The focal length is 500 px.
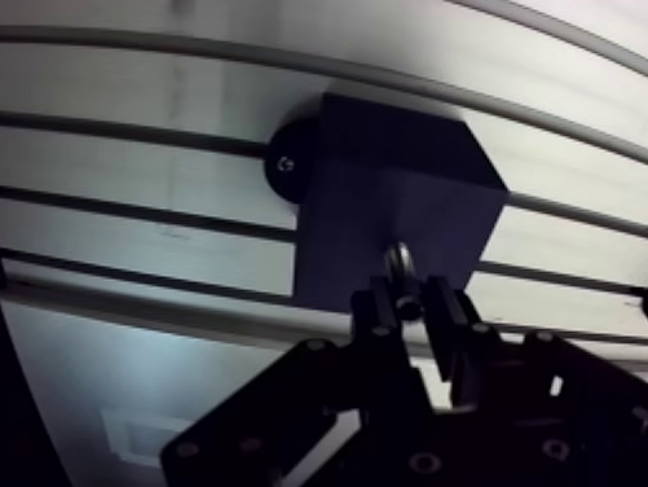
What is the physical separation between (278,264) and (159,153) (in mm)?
96

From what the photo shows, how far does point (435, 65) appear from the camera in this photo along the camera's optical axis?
0.22m

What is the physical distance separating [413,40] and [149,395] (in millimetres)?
308

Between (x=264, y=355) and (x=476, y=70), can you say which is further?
(x=264, y=355)

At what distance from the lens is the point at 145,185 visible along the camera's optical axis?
0.851 ft

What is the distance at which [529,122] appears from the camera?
0.806 ft

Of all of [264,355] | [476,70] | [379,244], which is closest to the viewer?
[379,244]

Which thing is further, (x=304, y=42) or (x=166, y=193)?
(x=166, y=193)

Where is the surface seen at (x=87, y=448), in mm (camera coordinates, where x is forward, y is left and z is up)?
(409, 228, -197)

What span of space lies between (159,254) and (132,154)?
0.07 meters

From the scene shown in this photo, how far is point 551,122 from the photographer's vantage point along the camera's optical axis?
9.69 inches

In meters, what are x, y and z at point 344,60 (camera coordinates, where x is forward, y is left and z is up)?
(0.222, -0.010, 0.086)

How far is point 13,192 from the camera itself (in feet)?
0.86

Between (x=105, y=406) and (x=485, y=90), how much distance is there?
0.36 metres

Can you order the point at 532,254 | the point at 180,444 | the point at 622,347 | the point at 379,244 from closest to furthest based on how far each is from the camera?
1. the point at 180,444
2. the point at 379,244
3. the point at 532,254
4. the point at 622,347

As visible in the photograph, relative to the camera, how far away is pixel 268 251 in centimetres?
28.9

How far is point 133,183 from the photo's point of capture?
10.18 inches

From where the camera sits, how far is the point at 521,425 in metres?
0.09

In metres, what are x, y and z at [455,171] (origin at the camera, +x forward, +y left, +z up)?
(0.189, -0.052, 0.028)

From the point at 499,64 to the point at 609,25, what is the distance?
0.219ft

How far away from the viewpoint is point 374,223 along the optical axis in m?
0.19

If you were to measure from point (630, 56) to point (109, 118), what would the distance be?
0.28 m

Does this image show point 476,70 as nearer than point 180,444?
No
